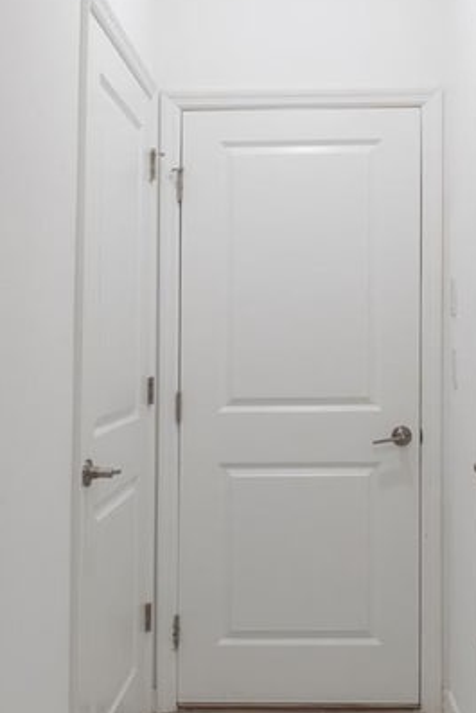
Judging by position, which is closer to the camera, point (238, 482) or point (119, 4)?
point (119, 4)

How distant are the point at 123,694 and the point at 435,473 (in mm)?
1262

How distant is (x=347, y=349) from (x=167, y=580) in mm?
990

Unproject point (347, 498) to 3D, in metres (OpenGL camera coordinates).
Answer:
(0.37, -0.48, -3.52)

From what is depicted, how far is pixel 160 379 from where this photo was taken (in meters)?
3.57

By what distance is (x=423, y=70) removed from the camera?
11.8 feet

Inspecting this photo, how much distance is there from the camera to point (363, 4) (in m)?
3.63

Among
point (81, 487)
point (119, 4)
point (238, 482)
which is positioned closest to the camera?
point (81, 487)

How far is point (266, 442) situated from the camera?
355 cm

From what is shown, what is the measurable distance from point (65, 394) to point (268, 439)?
1337 millimetres

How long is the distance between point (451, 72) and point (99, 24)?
125 cm

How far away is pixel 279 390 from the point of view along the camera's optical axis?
357 centimetres

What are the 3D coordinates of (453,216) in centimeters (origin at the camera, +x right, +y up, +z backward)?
(70, 45, -344)

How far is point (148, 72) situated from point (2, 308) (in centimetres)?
181

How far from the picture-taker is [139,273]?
329 centimetres

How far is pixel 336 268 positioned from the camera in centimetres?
357

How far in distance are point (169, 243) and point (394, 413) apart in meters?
0.93

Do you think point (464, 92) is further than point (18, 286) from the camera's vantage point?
Yes

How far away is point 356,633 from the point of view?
348 centimetres

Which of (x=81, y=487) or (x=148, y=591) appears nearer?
(x=81, y=487)

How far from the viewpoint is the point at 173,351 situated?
359cm

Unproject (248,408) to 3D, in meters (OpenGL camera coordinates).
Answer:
(0.04, -0.18, -3.57)

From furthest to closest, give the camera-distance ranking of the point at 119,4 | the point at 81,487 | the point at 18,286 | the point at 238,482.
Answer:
the point at 238,482 → the point at 119,4 → the point at 81,487 → the point at 18,286
